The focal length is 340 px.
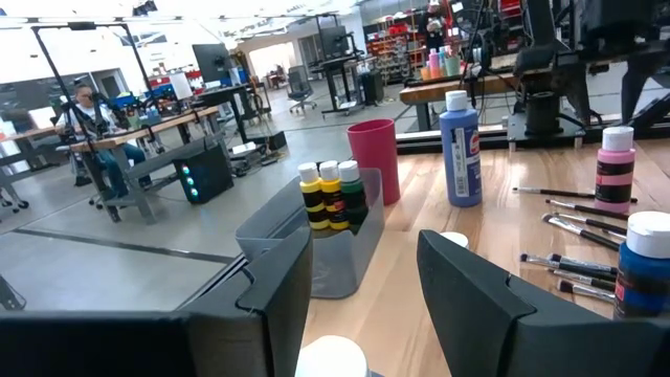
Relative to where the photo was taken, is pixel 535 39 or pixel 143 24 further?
pixel 143 24

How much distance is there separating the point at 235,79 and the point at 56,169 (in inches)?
132.16

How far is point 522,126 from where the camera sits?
71.7 centimetres

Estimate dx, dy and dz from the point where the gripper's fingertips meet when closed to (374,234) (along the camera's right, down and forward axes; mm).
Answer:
(38, 36, 339)

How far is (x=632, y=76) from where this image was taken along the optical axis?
38.0 cm

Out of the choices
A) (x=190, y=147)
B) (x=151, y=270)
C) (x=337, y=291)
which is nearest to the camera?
(x=337, y=291)

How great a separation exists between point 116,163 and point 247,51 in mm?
2829

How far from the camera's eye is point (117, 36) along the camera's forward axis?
4209 mm

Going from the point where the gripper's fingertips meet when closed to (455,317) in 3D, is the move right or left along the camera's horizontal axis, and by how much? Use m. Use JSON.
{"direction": "right", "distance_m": 0.018}

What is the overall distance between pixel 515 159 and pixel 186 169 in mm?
3249

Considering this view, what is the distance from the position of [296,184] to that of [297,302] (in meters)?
0.40

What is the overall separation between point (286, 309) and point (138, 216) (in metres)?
3.92

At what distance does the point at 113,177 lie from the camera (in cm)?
324.0

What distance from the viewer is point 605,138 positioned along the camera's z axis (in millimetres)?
384

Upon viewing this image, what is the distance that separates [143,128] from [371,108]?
326.3 cm

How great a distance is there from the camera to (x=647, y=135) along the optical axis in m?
0.59

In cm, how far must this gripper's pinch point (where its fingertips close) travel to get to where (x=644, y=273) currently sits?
21.1

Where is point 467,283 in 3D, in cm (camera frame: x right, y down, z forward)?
(2.8, 2.0, 7.4)

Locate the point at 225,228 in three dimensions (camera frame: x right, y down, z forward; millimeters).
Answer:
(-895, 295, 2718)

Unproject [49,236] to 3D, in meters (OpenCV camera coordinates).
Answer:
(-2.954, 0.454, 3.451)

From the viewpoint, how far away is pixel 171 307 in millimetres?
1880

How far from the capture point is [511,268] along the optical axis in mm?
352

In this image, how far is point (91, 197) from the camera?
13.916ft

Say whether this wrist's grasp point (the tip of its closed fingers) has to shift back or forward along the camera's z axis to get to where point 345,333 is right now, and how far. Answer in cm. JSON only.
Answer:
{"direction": "forward", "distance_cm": 21.3}

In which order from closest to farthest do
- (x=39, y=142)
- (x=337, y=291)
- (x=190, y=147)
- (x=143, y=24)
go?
1. (x=337, y=291)
2. (x=190, y=147)
3. (x=143, y=24)
4. (x=39, y=142)

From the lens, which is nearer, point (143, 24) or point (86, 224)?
point (86, 224)

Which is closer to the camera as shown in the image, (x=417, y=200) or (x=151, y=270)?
(x=417, y=200)
